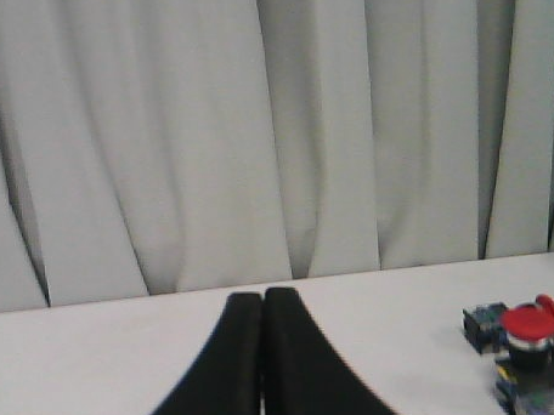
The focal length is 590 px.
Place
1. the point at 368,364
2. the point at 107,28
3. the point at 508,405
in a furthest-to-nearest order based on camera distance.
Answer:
the point at 107,28
the point at 368,364
the point at 508,405

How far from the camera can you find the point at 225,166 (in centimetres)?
61.6

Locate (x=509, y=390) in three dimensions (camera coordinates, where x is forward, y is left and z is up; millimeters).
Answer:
(434, -167, -131)

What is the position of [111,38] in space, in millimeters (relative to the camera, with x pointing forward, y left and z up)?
(563, 157, 161)

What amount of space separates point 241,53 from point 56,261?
294 millimetres

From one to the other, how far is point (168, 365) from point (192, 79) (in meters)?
0.272

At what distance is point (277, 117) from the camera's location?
616 mm

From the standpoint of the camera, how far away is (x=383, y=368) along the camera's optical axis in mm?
518

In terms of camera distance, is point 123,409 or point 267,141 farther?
point 267,141

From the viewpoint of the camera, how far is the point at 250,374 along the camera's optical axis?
91 millimetres

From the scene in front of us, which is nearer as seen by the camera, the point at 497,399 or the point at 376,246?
the point at 497,399

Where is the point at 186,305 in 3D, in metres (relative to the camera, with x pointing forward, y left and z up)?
(0.646, 0.098, -0.105)

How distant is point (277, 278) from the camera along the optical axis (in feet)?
2.193

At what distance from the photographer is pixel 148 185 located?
622 mm

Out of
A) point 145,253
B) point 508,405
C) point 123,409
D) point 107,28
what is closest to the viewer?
point 508,405

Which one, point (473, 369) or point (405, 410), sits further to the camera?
point (473, 369)

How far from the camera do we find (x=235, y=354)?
95mm

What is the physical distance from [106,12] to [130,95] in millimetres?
79

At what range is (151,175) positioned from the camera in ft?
2.027

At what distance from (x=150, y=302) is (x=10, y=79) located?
271 millimetres

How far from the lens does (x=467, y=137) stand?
636 mm

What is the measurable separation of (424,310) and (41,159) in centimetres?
41.2

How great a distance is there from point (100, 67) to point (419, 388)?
0.410 meters
